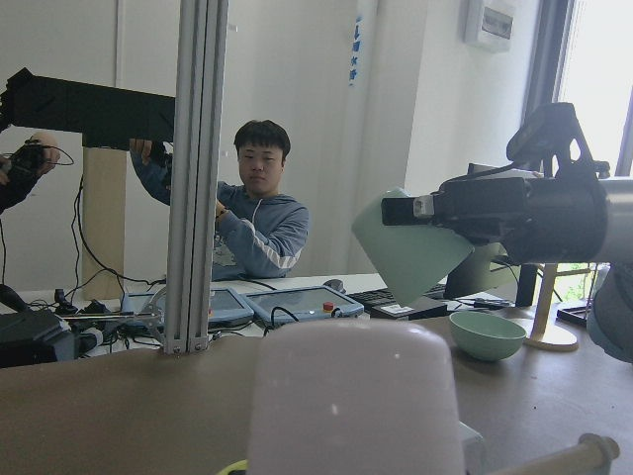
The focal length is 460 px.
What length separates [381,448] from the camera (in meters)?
0.113

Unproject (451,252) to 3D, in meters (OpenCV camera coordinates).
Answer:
(0.097, 0.009, 0.333)

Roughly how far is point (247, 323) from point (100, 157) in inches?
21.85

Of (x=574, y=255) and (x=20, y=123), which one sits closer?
(x=574, y=255)

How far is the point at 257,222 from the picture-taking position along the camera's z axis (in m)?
1.666

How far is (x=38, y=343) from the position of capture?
67.6 centimetres

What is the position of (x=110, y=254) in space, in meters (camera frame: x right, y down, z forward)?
(-0.540, 0.038, 1.203)

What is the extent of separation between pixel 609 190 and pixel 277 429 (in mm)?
335

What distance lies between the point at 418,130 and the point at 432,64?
0.346 m

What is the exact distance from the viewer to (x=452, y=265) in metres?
0.335

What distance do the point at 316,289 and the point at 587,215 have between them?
108.9 centimetres

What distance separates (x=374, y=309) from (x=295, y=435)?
1.057 metres

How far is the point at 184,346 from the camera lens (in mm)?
711

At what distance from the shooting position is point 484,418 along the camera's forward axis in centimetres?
62.1

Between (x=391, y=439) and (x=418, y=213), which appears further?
(x=418, y=213)

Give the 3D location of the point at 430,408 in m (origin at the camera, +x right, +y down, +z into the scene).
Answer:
(0.029, 0.043, 0.118)

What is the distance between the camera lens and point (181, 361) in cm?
68.5

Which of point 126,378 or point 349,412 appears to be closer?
point 349,412

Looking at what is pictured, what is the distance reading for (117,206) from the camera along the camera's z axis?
119.1 cm

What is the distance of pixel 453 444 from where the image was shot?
0.119 m

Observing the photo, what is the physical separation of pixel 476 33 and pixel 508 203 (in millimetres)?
2585

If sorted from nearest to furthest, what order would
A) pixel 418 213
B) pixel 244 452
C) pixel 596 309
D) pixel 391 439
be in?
1. pixel 391 439
2. pixel 418 213
3. pixel 596 309
4. pixel 244 452

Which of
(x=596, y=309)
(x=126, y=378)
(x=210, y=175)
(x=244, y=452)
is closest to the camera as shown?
(x=596, y=309)
